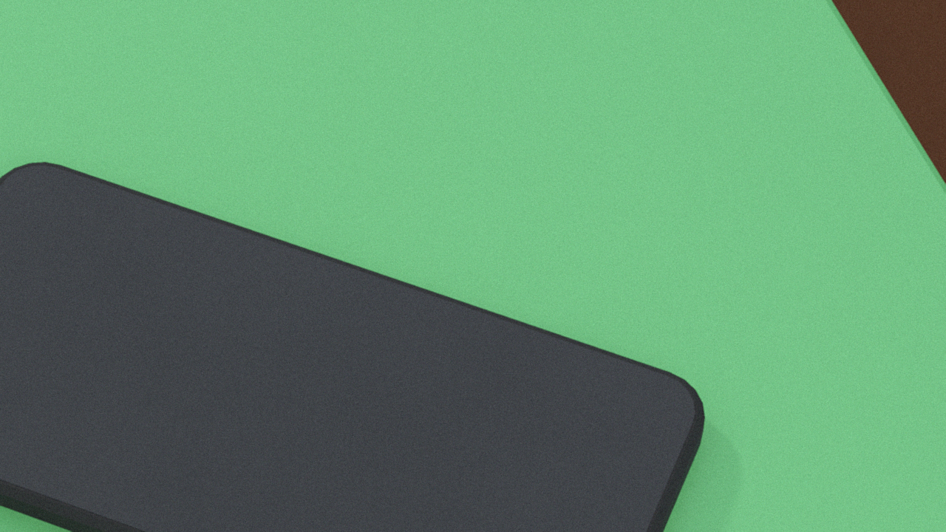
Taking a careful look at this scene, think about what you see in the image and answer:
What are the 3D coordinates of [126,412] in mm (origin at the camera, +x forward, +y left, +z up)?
(675, 66, -28)

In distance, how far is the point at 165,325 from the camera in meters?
0.69

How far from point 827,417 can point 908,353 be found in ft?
0.07

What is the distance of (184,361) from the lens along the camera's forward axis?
68.1cm

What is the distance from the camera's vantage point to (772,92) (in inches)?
28.63

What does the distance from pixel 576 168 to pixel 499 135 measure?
17mm

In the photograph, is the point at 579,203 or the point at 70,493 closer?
the point at 70,493

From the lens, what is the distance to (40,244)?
69.6 centimetres

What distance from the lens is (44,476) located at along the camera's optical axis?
0.67 metres

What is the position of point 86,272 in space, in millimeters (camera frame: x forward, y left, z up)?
(692, 75, -1)

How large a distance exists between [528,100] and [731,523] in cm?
10.6

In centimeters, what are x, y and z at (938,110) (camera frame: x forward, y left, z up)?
(175.3, -23.0, 7.7)

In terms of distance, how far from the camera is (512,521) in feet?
2.17

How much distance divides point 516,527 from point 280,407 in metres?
0.05

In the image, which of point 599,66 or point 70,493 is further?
point 599,66

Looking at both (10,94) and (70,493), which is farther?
(10,94)

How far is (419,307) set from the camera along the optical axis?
0.69m

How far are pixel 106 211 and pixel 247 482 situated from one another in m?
0.07

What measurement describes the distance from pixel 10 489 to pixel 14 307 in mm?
40

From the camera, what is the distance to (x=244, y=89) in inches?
28.63

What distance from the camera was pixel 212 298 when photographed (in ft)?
2.26
